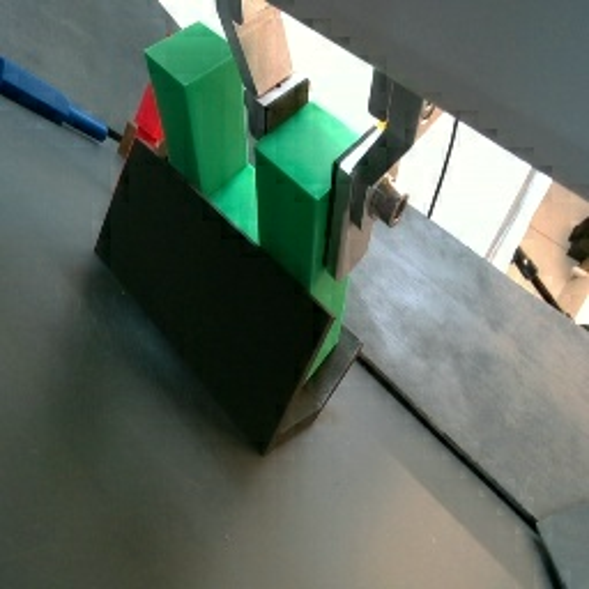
estimated 3D distance, the point at [201, 141] to the point at [182, 534]:
4.8 in.
the point at [385, 238] vs the point at [399, 412] farther:
The point at [385, 238].
real distance the point at [182, 528] to the point at [159, 495]:
0.4 in.
depth offset the point at [83, 123] relative to the point at [201, 141]:
7.7 in.
the point at [159, 495] depth:
3.8 in.
the point at [182, 528] camera distance:
3.6 in.
